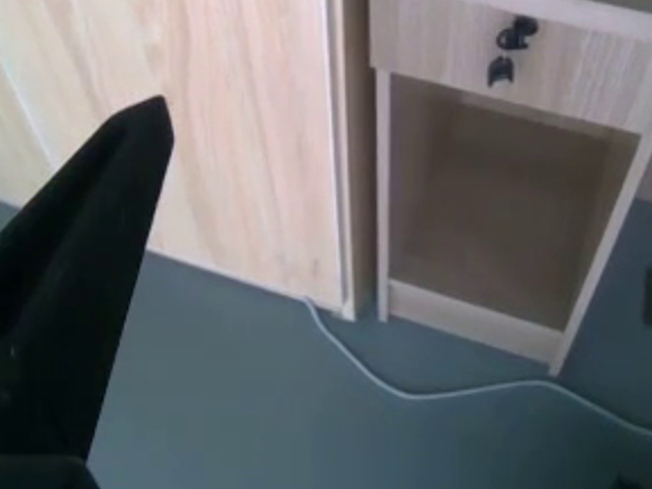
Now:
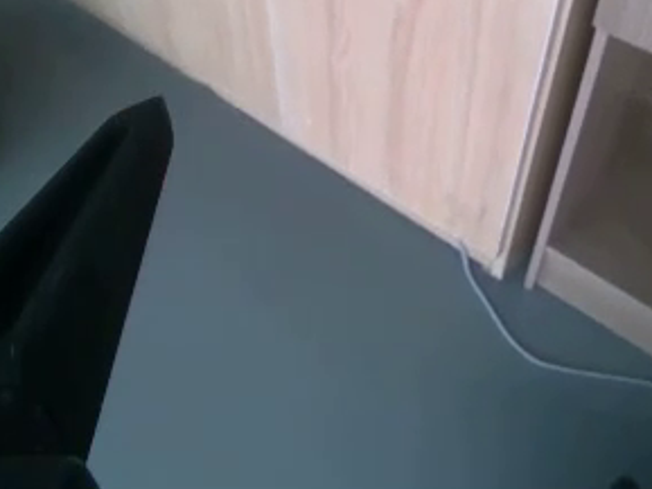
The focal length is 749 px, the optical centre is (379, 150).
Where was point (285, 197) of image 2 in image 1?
hidden
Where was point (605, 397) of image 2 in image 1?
[483, 411]
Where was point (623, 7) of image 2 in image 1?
[396, 45]
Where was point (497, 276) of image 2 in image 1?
[349, 318]
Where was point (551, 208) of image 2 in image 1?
[383, 244]
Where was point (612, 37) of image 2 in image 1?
[394, 74]
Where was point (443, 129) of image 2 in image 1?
[250, 194]
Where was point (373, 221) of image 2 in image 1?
[207, 296]
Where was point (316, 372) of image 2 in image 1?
[182, 483]
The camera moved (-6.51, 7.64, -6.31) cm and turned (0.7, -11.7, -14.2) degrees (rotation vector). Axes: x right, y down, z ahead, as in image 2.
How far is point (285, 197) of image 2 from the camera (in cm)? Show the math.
Same point in image 1: hidden, so can't triangulate
Depth ≈ 125.3 cm
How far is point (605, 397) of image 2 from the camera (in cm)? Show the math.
Same point in image 1: (483, 411)
Lens distortion: small
Corrected for the turn = (483, 411) rotated by (-0.7, 11.7, 14.2) degrees = (572, 470)
Shift in y = 470 − 397 = 73 px
Pixels from centre = 470 − 150 = 320 px
Depth = (focal length × move down − pixels from centre × move ahead) / shift = (749 × 7.64 − 320 × (-6.31)) / 73 = (5722.36 − (-2019.2)) / 73 = 7741.56 / 73 = 106.0 cm
